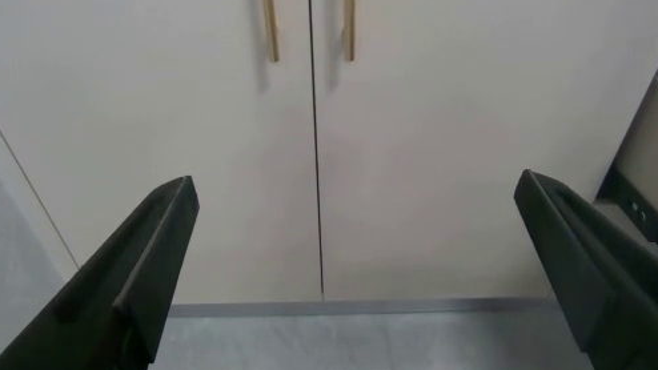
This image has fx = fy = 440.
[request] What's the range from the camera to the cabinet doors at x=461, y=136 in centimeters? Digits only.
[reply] 55.1
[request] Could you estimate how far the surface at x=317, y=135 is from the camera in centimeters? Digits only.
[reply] 54.6
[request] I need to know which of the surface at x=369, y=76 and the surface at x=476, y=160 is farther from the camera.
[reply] surface at x=476, y=160
